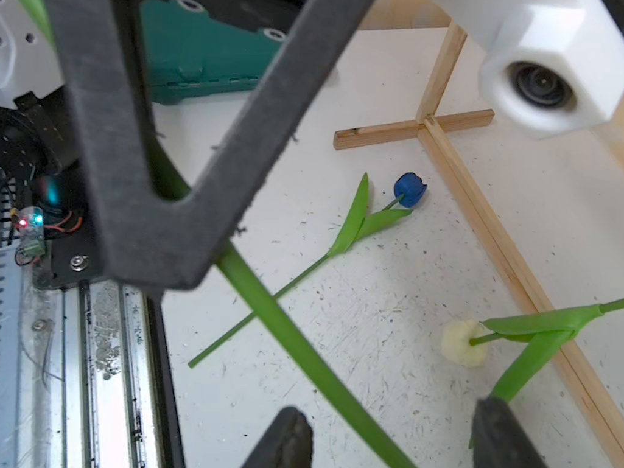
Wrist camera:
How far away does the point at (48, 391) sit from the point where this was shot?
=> The depth is 15 inches.
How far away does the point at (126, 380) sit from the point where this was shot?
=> The depth is 16 inches.
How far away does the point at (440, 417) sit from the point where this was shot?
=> The depth is 16 inches.
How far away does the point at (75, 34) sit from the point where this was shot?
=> The depth is 3 inches.
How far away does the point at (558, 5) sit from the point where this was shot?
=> The depth is 3 inches.
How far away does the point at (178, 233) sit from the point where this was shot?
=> The depth is 3 inches.
